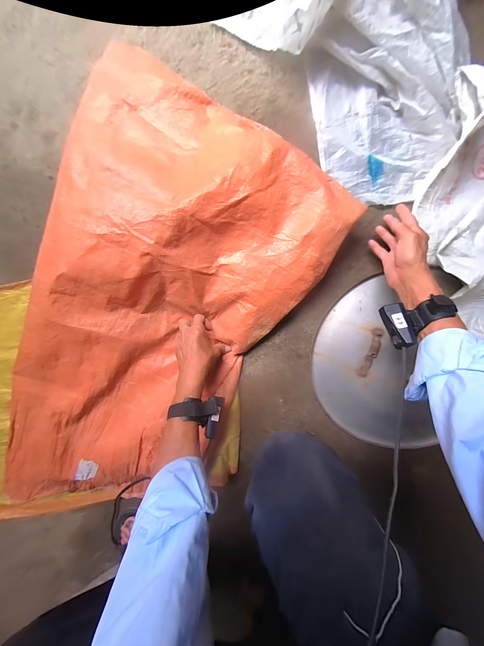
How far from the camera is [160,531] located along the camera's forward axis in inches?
10.69

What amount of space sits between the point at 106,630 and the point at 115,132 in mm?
629

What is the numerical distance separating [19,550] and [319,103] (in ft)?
4.53

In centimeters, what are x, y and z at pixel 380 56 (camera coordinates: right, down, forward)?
(25.3, -48.5, 38.2)

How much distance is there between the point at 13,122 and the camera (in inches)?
17.36

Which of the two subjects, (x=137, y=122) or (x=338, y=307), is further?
(x=338, y=307)

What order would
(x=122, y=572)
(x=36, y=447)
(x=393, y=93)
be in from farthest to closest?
(x=36, y=447), (x=393, y=93), (x=122, y=572)

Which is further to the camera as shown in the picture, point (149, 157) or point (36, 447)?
point (36, 447)

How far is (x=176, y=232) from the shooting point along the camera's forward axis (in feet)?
1.27

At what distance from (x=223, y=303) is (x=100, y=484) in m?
0.54

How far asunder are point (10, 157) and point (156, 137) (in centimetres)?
31.4

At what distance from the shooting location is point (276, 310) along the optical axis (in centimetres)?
46.2

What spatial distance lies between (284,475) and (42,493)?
0.61 m

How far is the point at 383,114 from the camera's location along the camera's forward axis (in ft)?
1.41

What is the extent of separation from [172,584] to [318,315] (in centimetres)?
47.0

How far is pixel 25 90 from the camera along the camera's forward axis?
437 millimetres

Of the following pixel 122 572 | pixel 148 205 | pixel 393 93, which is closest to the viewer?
pixel 122 572

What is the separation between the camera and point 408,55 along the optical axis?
37.4 centimetres

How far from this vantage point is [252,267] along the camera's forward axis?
437 millimetres

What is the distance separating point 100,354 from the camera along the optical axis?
1.560 ft

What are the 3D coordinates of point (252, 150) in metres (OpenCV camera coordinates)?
(0.020, -0.295, 0.374)

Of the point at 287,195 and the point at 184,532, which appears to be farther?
the point at 287,195

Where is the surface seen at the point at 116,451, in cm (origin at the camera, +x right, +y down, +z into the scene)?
(-27.7, 28.5, 52.9)
